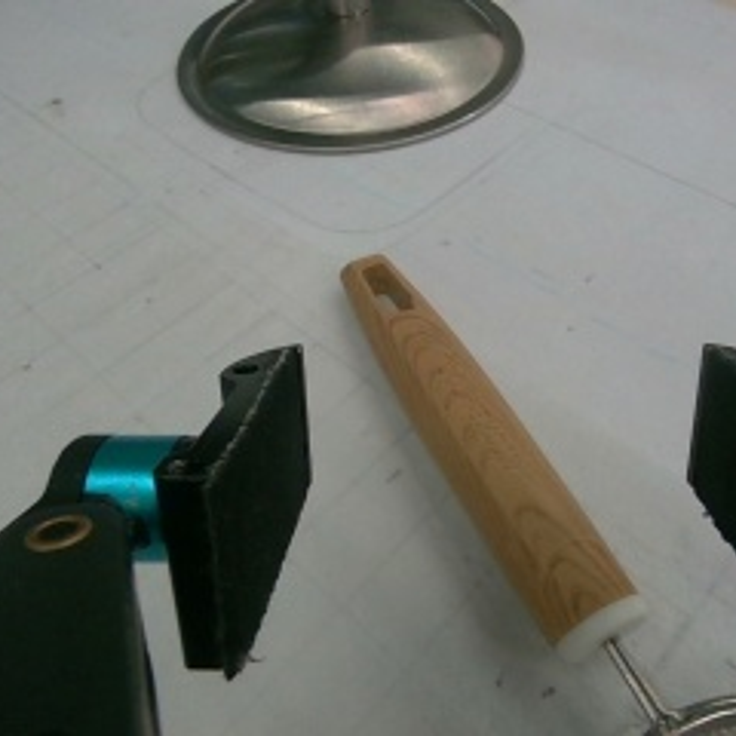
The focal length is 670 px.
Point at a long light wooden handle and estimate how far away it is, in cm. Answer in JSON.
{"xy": [565, 575], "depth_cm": 12.8}
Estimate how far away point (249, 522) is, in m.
0.078
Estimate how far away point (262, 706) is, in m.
0.135
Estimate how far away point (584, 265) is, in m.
0.208
